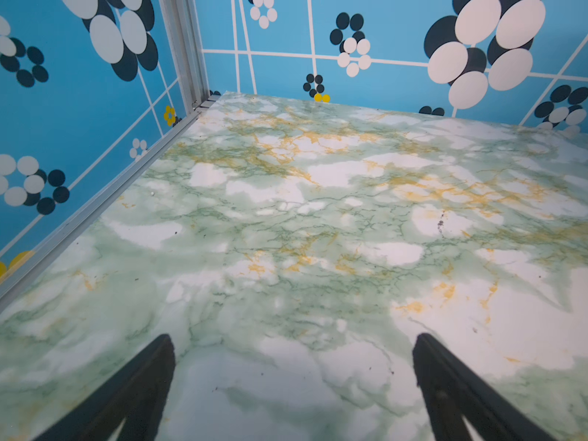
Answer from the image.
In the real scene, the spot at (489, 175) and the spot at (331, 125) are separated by 21.1 centimeters, point to point.
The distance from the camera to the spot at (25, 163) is 22.0 centimeters.
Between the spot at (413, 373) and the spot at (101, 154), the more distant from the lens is the spot at (101, 154).
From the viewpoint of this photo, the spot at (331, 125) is 37.2 centimeters away.
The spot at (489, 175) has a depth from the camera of 30.4 centimeters.
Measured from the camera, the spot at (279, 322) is 17.4 centimeters away.
